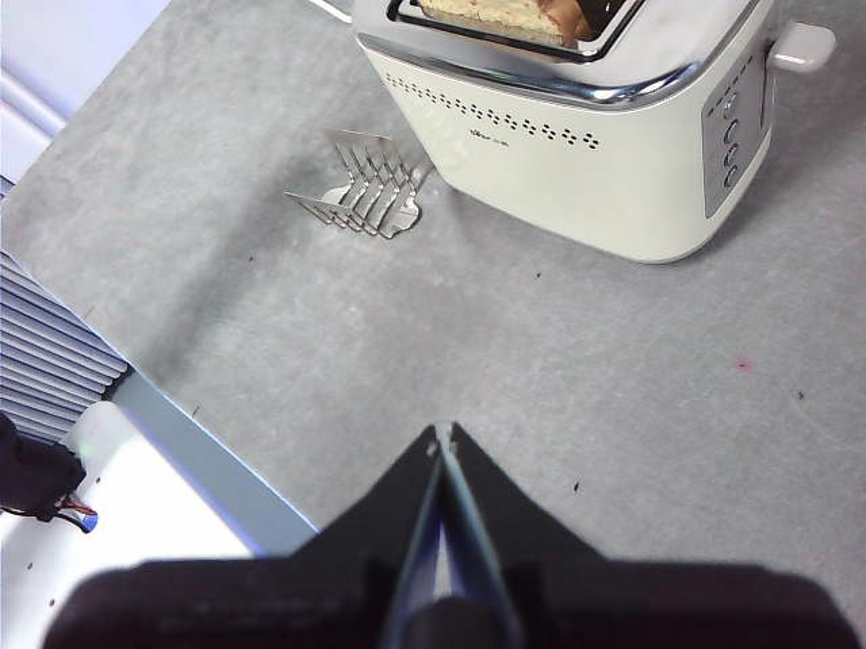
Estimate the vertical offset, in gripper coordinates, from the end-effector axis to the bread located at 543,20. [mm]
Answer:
The gripper's vertical error to the bread located at 543,20, expressed in its own frame, is 104mm up.
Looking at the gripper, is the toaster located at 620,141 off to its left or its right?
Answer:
I'm going with right.
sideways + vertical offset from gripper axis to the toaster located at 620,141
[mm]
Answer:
It's 92mm right and 45mm up in the gripper's frame.
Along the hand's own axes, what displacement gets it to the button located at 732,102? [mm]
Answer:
Measured from the fingertips in the tool frame, the button located at 732,102 lies 155mm right, 64mm up and 245mm forward.
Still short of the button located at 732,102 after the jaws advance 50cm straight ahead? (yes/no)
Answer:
no
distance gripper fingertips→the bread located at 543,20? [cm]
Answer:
That's about 28.5cm.
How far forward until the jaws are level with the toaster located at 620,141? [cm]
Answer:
About 23.0cm, forward only.
